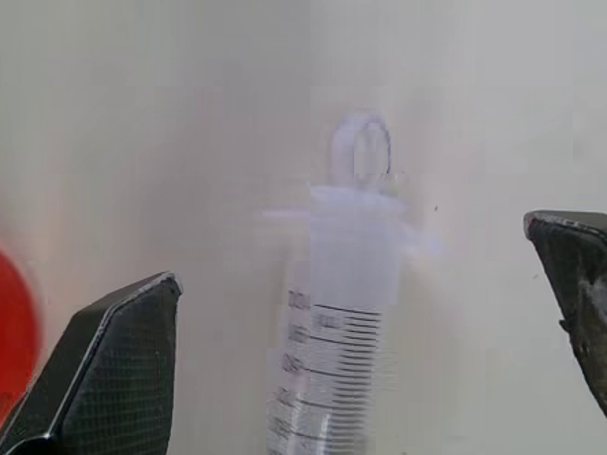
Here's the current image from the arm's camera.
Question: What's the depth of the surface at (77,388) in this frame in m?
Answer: 0.065

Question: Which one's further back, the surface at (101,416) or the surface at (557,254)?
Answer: surface at (557,254)

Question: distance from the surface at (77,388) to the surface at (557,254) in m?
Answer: 0.076

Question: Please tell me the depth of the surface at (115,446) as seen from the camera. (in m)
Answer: 0.069

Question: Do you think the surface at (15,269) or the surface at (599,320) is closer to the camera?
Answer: surface at (599,320)

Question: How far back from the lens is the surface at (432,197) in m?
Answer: 0.158

